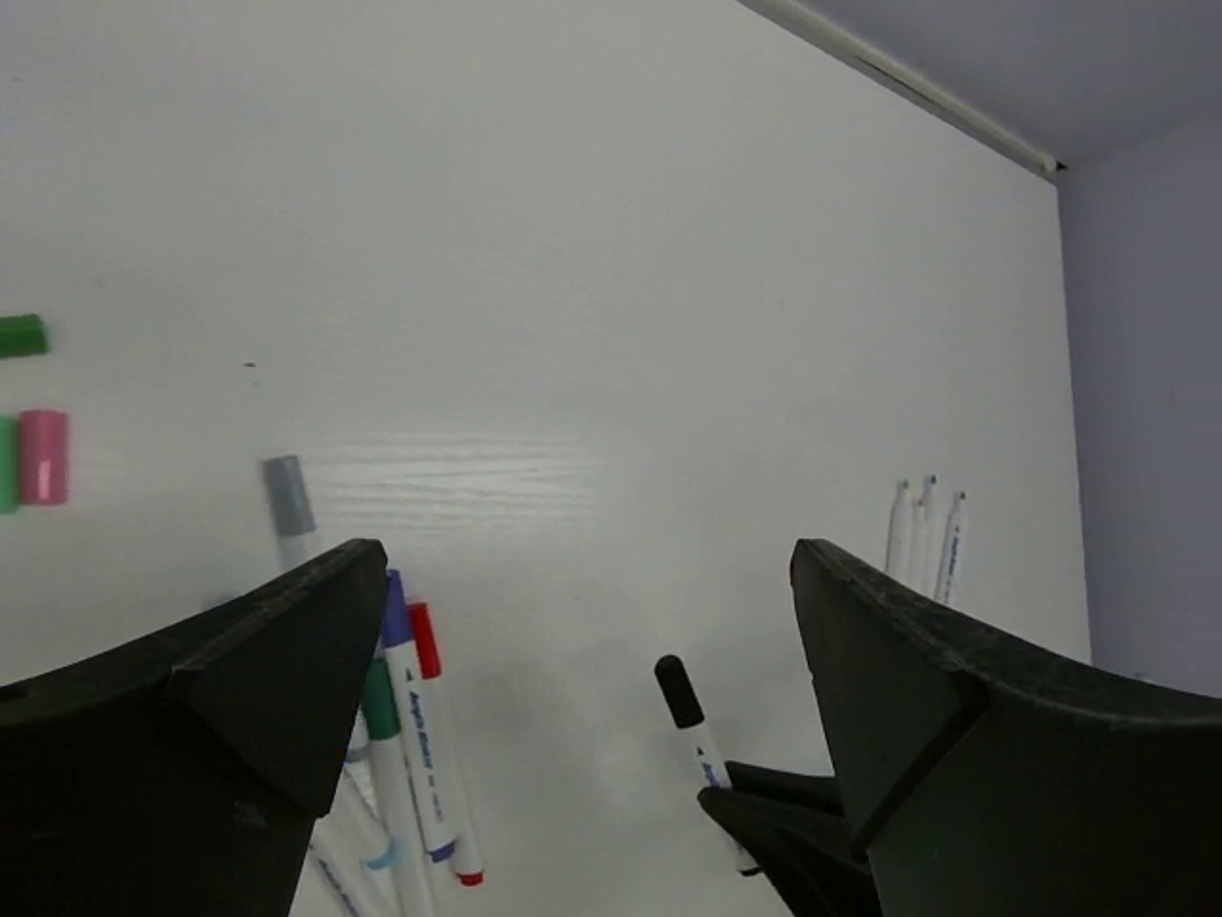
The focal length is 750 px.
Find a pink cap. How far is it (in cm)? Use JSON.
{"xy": [41, 428], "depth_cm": 23.6}
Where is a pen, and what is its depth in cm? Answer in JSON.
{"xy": [673, 677], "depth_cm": 30.2}
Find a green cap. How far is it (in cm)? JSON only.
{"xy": [23, 333], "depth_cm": 23.3}
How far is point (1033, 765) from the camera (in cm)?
6.4
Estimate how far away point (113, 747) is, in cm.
6.9
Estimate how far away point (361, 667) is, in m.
0.136
